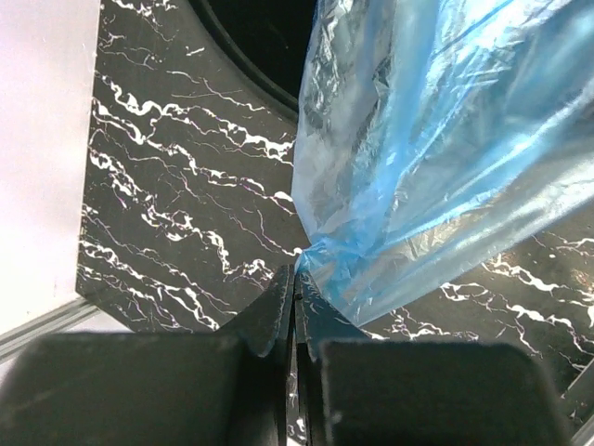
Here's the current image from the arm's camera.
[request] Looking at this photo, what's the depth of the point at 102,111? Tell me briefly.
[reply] The point at 102,111 has a depth from the camera of 0.53 m.
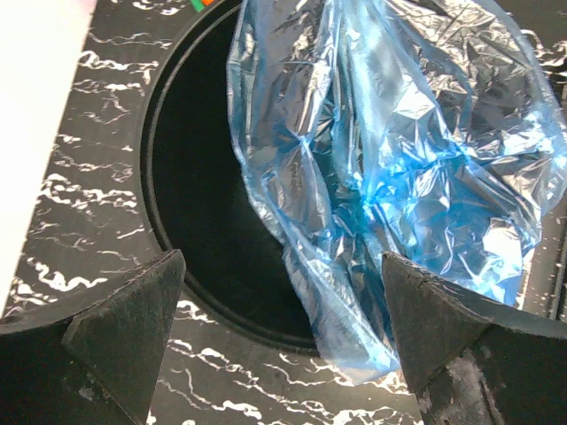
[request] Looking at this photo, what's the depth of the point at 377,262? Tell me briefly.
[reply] The point at 377,262 has a depth from the camera of 0.19 m.
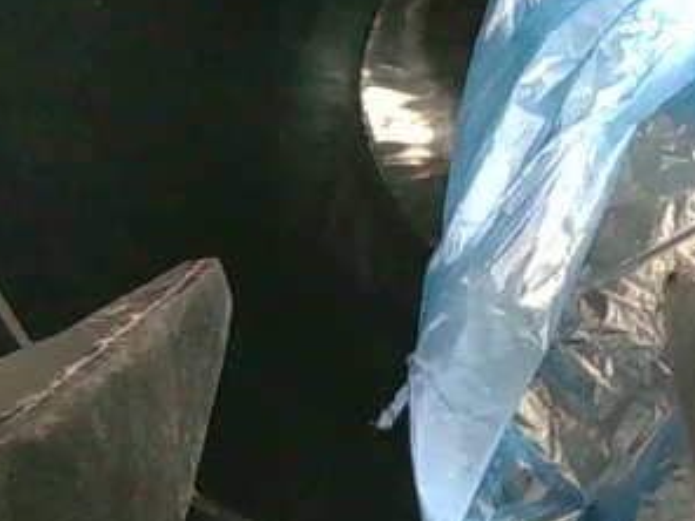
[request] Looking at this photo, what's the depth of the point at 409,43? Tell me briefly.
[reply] The point at 409,43 has a depth from the camera of 0.44 m.
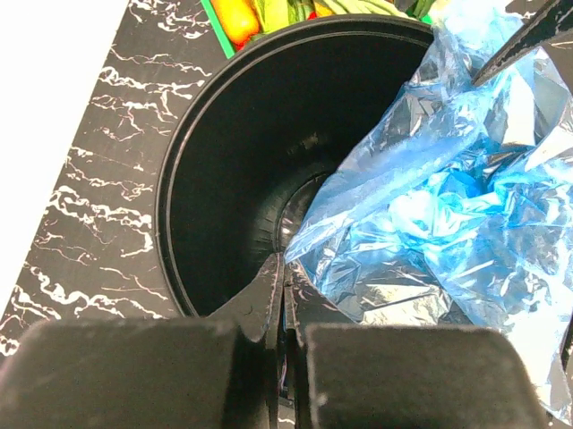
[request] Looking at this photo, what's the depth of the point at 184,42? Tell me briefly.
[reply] The point at 184,42 has a depth from the camera of 0.55 m.
